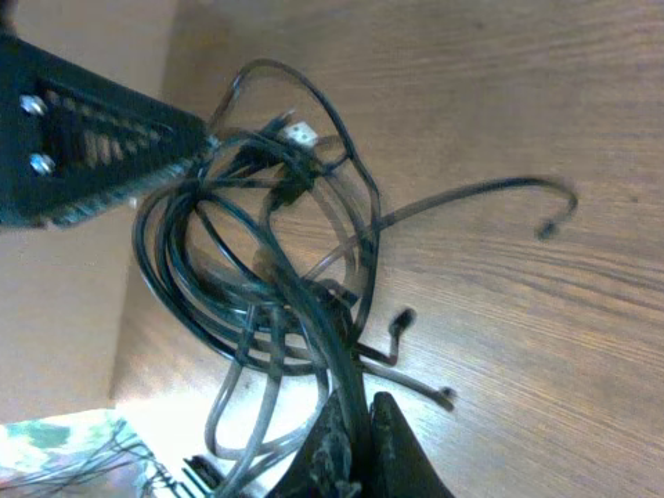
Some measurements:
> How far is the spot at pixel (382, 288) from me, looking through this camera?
The photo places the spot at pixel (382, 288) at a depth of 16.5 in.
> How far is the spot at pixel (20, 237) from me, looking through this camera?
The photo places the spot at pixel (20, 237) at a depth of 30.5 in.
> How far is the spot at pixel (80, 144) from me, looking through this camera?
The photo places the spot at pixel (80, 144) at a depth of 7.2 in.
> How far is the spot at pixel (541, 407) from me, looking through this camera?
The photo places the spot at pixel (541, 407) at a depth of 11.8 in.
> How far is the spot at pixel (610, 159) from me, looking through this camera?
The photo places the spot at pixel (610, 159) at a depth of 11.2 in.
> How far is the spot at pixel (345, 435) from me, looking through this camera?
The photo places the spot at pixel (345, 435) at a depth of 2.8 in.
